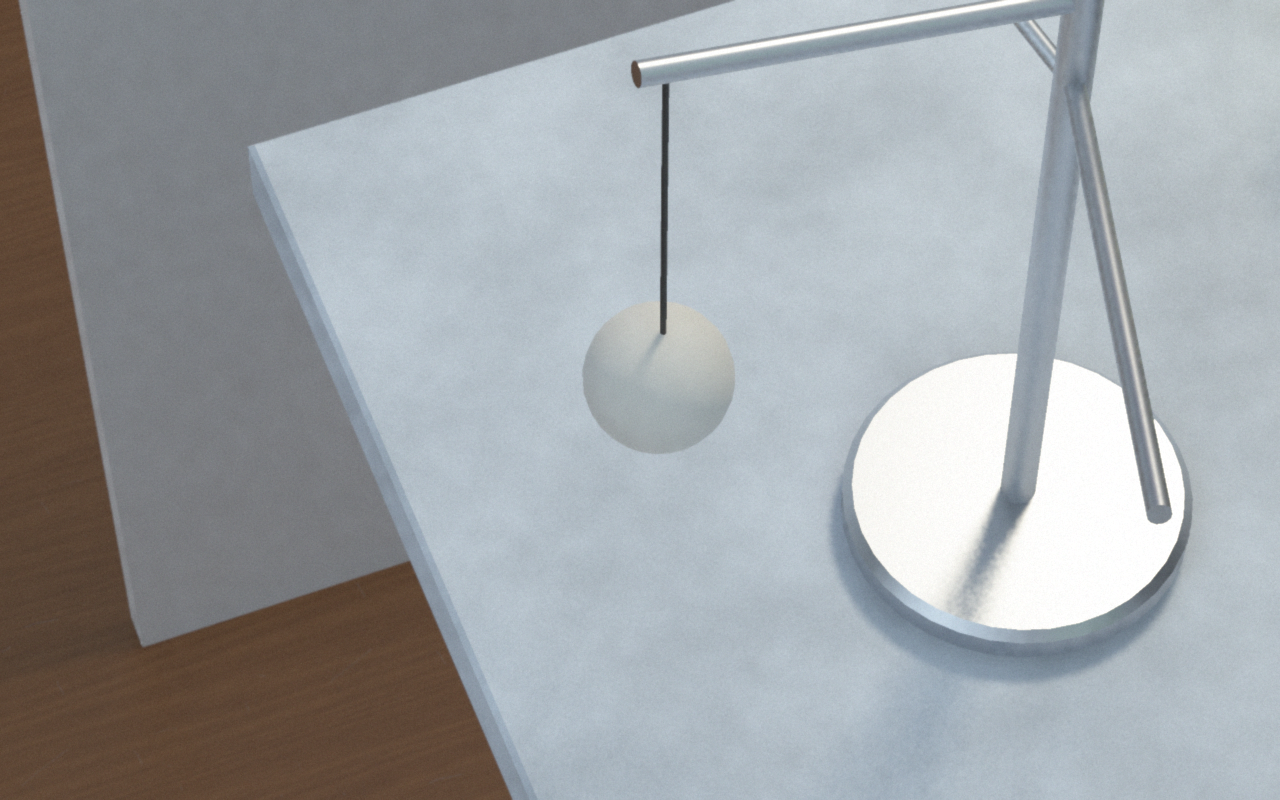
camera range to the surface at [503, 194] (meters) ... 1.4
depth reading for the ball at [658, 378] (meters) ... 1.2
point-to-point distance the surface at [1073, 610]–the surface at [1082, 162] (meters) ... 0.2
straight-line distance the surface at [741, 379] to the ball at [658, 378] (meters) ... 0.2
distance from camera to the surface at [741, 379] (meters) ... 1.3
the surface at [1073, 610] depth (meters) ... 1.3
